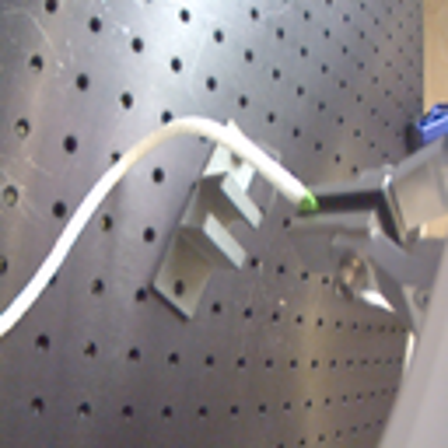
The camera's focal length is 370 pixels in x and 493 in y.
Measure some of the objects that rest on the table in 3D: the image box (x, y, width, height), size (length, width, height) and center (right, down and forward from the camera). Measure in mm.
1. metal bracket: [154, 147, 108, 171], [77, 31, 29], [-5, 1, 198] mm

